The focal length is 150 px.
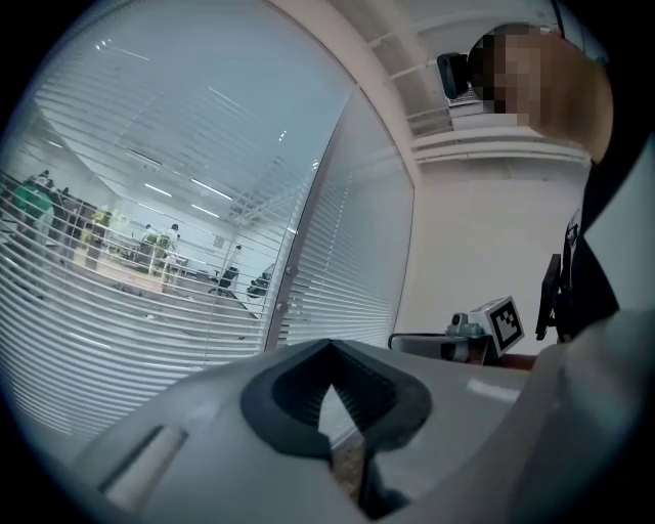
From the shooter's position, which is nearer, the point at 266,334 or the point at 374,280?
the point at 266,334

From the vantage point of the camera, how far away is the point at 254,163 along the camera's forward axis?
13.46 inches

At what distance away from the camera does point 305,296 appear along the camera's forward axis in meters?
0.498

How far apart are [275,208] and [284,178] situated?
0.096 metres

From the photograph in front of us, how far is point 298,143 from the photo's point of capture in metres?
0.427

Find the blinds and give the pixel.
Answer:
(124, 297)

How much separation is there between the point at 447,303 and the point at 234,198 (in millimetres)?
1467

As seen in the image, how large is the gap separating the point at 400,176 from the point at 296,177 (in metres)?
1.029

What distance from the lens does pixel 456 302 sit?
1006 mm

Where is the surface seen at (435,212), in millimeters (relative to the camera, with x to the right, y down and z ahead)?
(1072, -497, 1339)

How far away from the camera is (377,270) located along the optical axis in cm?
85.9

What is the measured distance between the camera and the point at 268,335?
397mm

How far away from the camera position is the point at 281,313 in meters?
0.419

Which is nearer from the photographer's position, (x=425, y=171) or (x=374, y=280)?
(x=374, y=280)

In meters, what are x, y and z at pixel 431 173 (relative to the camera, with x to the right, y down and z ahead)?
(1.223, -1.056, 1.501)

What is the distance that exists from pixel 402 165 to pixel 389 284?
1015 mm

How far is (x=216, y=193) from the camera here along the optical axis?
290mm

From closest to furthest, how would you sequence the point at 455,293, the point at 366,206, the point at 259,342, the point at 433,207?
the point at 259,342
the point at 366,206
the point at 455,293
the point at 433,207
